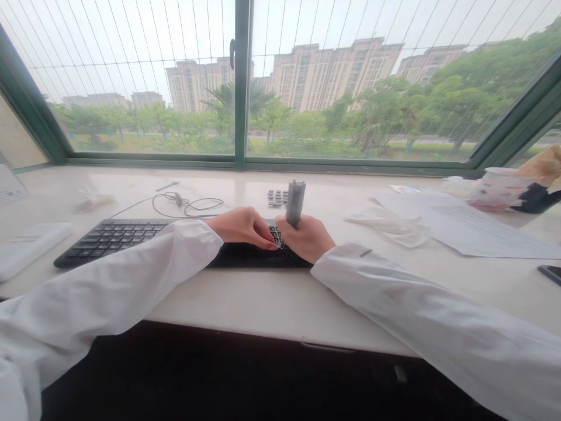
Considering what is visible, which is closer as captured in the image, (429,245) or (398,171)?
(429,245)

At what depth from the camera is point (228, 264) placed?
0.282m

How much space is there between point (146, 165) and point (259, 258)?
868 millimetres

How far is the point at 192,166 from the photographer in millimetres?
773

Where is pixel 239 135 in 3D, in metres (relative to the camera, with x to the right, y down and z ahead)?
(-0.158, -0.386, 0.684)

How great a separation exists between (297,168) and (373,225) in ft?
1.698

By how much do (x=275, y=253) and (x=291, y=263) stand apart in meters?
0.033

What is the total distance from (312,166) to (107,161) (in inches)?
39.26

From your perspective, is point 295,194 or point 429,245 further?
point 429,245

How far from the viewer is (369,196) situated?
617 mm

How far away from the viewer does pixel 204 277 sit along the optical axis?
0.248m

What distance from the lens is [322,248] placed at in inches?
10.71

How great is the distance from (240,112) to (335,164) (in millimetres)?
480

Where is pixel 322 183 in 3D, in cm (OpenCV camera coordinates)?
(15.1, -13.2, 73.0)

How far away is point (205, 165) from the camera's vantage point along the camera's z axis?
2.537 feet

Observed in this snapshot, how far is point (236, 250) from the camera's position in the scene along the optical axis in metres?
0.288

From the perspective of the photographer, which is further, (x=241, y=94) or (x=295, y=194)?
(x=241, y=94)

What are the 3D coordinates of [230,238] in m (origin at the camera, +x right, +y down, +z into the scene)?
(-0.075, 0.057, 0.268)

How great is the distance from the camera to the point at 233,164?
0.768 m

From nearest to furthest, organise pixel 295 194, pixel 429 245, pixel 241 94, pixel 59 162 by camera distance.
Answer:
pixel 295 194, pixel 429 245, pixel 241 94, pixel 59 162

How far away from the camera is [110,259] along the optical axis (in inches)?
6.95

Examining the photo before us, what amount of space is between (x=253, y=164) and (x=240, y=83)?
360 millimetres

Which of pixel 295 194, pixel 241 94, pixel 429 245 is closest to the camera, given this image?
pixel 295 194
